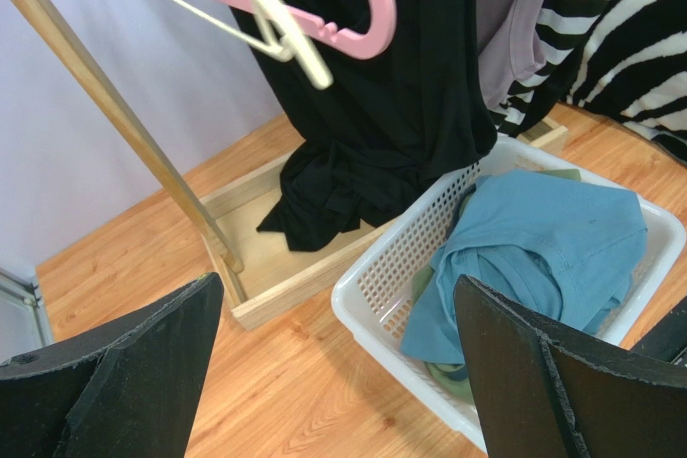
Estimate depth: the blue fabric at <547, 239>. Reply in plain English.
The camera sees the blue fabric at <547, 239> at a depth of 0.438 metres.
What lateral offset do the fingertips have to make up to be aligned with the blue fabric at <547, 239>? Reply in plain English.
With respect to the gripper tips, the lateral displacement of the blue fabric at <547, 239> is 0.220 metres to the right.
